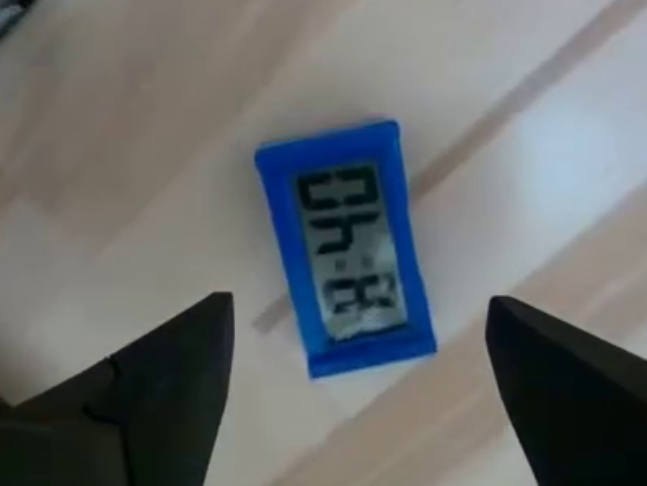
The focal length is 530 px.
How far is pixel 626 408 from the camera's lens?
0.07m

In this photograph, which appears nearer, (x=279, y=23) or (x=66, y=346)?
(x=279, y=23)

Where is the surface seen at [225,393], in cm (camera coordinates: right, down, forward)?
(-1.8, 2.8, 9.9)

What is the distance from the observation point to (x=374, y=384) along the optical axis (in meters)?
0.17

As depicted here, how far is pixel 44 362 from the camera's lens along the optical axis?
0.16 m

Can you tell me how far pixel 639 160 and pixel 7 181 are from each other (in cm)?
17.7

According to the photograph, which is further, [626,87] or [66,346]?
[66,346]

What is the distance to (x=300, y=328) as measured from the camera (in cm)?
14.6

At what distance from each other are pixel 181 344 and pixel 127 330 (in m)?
0.09

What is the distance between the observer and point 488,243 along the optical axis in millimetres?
153

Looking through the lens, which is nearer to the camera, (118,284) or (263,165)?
(263,165)

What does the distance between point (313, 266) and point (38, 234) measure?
0.08m

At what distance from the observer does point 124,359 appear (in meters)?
0.07

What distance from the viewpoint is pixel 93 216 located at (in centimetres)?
15.0

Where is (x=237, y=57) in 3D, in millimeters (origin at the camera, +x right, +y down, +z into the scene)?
(-23, -49, 138)

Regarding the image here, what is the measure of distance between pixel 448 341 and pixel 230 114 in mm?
93

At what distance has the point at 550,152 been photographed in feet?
0.48

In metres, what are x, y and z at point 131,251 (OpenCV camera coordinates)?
(-0.056, 0.003, 0.154)

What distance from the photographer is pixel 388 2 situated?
0.13 m

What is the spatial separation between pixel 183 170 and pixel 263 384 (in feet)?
0.23

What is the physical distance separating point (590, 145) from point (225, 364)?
0.11 meters
